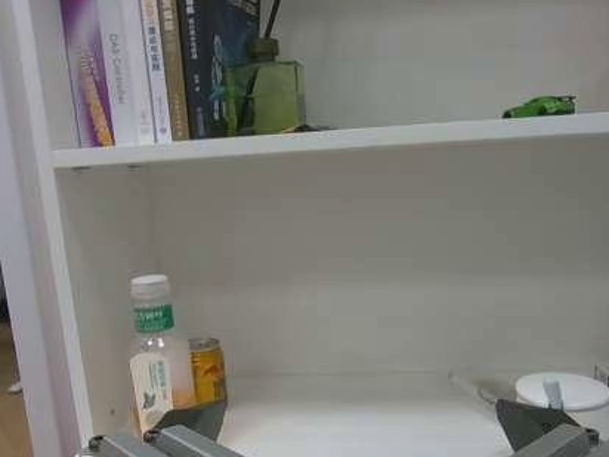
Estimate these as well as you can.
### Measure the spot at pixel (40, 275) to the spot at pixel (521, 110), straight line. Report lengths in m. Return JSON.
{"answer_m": 0.743}

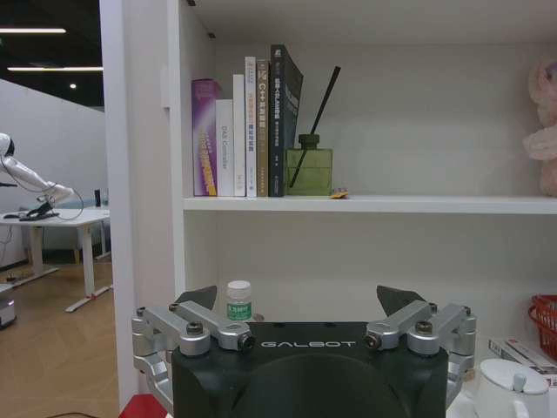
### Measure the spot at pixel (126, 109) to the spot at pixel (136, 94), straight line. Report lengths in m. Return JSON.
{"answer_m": 0.041}

